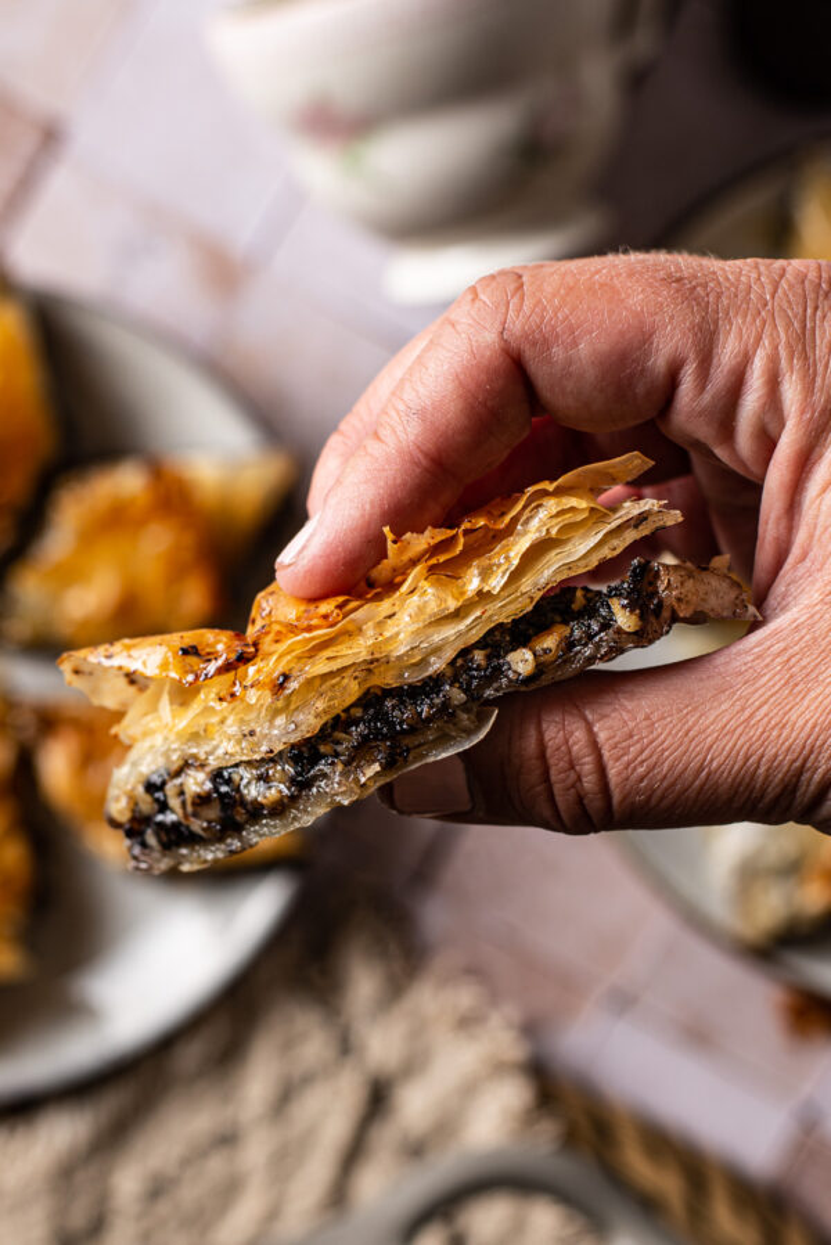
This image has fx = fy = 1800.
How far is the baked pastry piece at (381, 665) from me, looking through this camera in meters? Roughly 0.255m
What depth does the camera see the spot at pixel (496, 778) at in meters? Roughly 0.271m
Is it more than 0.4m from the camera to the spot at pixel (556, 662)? No
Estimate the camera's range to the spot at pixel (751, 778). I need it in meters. Roughly 0.262m
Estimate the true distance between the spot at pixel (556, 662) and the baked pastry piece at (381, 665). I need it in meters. Roughly 0.025m
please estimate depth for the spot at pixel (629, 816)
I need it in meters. Roughly 0.270m
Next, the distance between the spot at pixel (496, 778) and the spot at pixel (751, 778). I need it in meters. Roughly 0.038m
